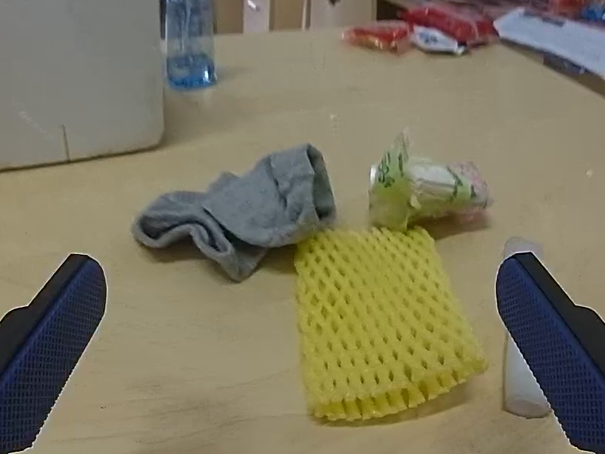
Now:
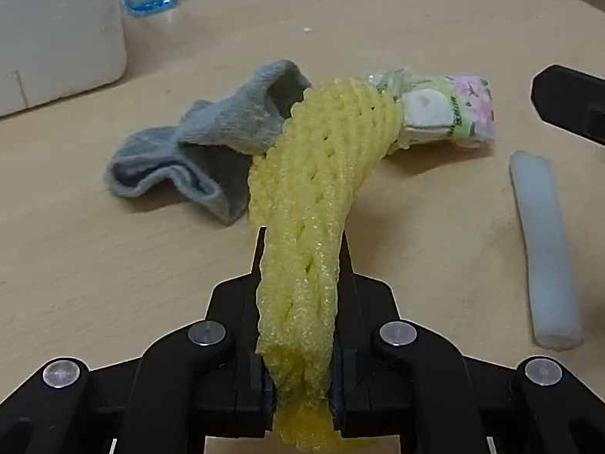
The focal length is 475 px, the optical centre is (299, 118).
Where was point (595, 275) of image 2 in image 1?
hidden
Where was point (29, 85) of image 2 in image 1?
[73, 139]
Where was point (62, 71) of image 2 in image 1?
[105, 132]
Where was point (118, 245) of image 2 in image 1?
[138, 288]
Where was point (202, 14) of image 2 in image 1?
[238, 94]
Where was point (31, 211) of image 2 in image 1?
[63, 249]
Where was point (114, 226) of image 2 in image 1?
[137, 272]
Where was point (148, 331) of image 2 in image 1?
[155, 362]
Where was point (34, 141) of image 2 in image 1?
[73, 190]
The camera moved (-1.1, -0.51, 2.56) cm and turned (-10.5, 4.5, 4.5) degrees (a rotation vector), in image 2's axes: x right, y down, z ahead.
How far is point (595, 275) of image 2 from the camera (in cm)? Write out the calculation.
Same point in image 1: hidden, so can't triangulate
Depth by eye ~ 17.4 cm
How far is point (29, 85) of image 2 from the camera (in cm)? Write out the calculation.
Same point in image 1: (73, 139)
Lens distortion: too large to triangulate
Depth by eye ~ 25.0 cm
